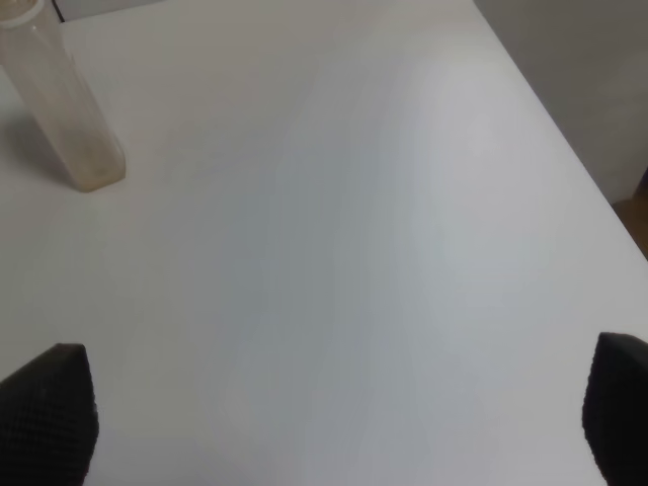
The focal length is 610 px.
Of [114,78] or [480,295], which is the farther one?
[114,78]

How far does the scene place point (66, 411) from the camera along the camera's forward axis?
10.6 cm

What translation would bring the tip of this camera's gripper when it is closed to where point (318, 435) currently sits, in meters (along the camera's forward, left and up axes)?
(0.223, 0.006, -0.075)

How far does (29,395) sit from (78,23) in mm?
633

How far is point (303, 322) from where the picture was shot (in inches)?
15.37

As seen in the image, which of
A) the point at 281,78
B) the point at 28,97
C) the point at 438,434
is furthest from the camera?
the point at 281,78

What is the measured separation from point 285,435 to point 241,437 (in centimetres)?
2.5

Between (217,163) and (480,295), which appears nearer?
(480,295)

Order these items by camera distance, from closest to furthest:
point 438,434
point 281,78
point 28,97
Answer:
point 438,434 → point 28,97 → point 281,78

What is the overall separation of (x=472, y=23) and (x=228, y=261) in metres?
0.34

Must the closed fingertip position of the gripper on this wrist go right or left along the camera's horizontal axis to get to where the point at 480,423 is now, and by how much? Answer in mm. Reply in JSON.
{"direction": "right", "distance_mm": 83}

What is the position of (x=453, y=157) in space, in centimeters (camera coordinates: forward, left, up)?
(47.1, -10.1, 6.9)

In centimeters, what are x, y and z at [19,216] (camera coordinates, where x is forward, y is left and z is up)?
(47.1, 23.1, 2.4)

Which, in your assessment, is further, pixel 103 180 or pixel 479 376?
pixel 103 180

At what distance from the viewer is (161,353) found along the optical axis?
0.39m

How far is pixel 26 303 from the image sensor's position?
419 millimetres

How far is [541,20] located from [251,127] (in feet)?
1.63

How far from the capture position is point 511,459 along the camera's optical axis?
32.7cm

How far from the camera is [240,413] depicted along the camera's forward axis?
355 mm

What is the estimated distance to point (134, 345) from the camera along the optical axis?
15.36 inches

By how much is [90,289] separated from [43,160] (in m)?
0.15

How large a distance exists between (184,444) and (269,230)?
0.16 m

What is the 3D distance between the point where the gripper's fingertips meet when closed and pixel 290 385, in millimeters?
250

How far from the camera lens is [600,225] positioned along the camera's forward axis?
419 millimetres

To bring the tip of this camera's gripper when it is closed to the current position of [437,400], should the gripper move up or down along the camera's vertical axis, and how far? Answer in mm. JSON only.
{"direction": "down", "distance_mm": 57}

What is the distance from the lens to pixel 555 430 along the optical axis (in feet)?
1.10

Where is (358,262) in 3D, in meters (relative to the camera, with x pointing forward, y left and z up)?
(0.416, -0.026, -0.011)
